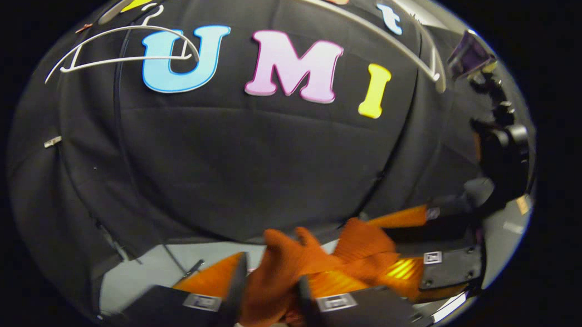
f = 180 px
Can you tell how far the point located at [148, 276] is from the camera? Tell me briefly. Approximately 61.5cm.
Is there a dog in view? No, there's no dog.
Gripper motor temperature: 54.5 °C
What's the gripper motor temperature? The gripper motor temperature is 54.5 °C.
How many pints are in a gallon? Eight pints.
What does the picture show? A fisheye view of a gripper near a bunched orange item, with hangers and colourful letters against black fabric.
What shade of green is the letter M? It isn't green; it's pink.
